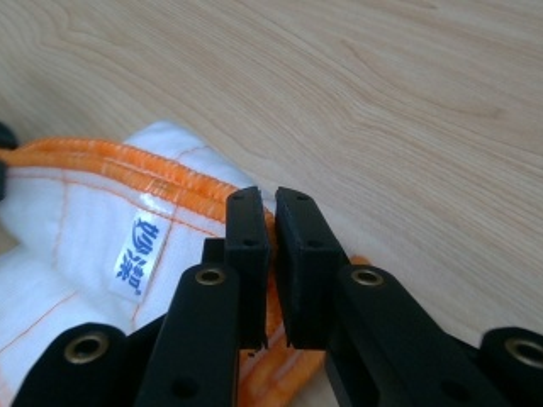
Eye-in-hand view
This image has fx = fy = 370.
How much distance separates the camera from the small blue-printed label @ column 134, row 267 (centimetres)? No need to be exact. 13
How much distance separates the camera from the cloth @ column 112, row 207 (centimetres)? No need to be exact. 14
